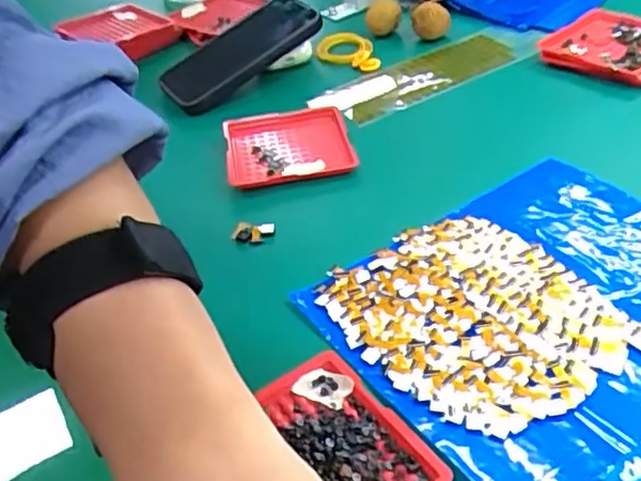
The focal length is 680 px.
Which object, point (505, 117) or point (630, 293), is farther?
point (505, 117)

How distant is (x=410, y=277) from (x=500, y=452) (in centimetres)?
12.8

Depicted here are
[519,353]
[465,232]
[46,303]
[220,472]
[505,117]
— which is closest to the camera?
[220,472]

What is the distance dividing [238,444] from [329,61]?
49.8cm

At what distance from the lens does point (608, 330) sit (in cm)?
36.9

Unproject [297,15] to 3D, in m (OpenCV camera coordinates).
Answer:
(-0.022, -0.214, 0.649)

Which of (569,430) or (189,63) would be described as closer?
(569,430)

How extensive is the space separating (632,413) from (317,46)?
1.502ft

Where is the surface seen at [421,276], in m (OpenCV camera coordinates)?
(0.062, 0.022, 0.418)

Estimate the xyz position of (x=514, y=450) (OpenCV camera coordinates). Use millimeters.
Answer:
(92, 100, 324)

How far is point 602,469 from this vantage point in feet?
1.02

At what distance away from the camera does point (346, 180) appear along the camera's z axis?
513mm

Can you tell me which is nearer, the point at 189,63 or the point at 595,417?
the point at 595,417

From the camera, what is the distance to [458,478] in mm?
312

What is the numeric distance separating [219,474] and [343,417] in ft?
0.47

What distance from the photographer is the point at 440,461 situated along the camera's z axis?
31.8cm

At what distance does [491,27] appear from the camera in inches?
27.12

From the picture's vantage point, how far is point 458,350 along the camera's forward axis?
1.221ft

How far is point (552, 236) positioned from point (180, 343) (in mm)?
289

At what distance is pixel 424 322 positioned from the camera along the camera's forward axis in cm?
39.0

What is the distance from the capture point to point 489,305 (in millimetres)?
393

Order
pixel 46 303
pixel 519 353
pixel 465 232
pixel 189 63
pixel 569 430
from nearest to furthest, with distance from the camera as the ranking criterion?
pixel 46 303 → pixel 569 430 → pixel 519 353 → pixel 465 232 → pixel 189 63

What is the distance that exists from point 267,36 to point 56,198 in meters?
0.47
